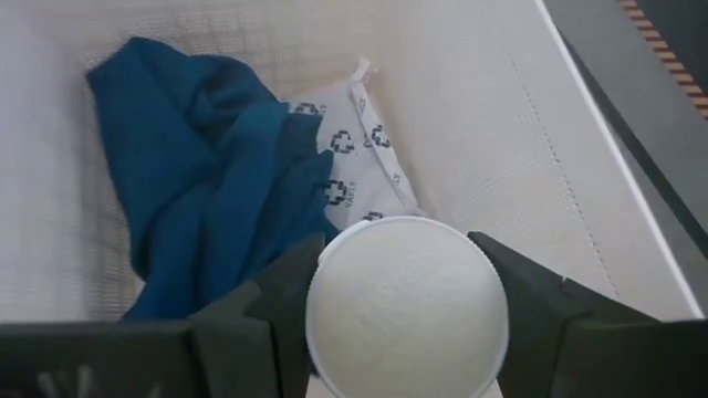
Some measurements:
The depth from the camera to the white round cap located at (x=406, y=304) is 79 millimeters.
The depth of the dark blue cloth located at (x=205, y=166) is 240 millimeters.
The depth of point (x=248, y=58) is 305 millimeters.
